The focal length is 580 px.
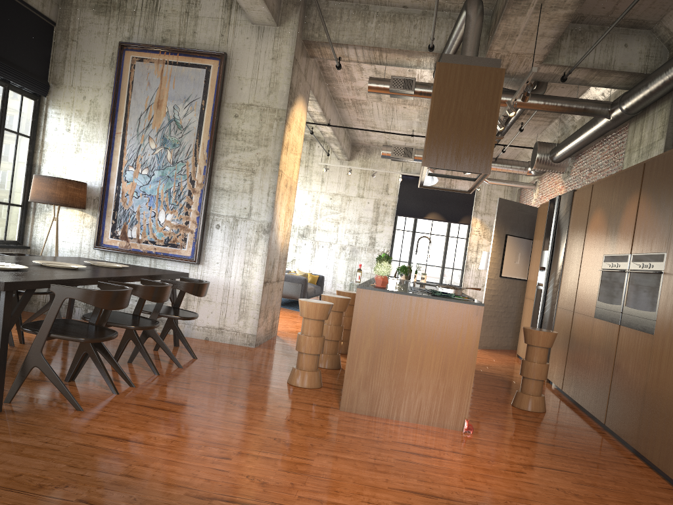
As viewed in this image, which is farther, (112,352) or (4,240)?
(4,240)

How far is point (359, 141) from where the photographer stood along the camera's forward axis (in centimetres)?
1908

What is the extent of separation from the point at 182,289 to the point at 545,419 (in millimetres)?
4389

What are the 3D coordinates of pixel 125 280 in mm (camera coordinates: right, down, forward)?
(-2228, 96, 6143)

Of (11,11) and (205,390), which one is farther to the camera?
(11,11)

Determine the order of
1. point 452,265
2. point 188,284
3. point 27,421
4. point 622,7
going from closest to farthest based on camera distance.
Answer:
point 27,421 → point 188,284 → point 622,7 → point 452,265

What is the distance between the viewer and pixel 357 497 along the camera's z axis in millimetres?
3771

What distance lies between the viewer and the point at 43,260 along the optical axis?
6.66 m

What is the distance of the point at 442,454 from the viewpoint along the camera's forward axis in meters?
4.89

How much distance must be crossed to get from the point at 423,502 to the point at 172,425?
2085 millimetres

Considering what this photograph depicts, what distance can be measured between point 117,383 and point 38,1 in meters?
6.05

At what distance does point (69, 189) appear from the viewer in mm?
8206

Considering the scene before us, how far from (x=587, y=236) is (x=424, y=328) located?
3.68m

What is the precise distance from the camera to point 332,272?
64.6 ft

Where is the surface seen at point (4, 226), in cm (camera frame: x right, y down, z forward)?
(-483, -65, 848)

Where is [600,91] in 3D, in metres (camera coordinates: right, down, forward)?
(4.84, -3.29, 10.68)

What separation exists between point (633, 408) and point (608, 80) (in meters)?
5.26

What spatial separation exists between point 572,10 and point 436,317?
3.97 meters

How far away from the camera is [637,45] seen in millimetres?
8236

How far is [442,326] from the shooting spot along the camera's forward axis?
567cm

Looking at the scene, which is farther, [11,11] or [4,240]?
[4,240]

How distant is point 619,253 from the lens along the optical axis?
266 inches

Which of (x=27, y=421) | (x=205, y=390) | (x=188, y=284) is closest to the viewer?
(x=27, y=421)
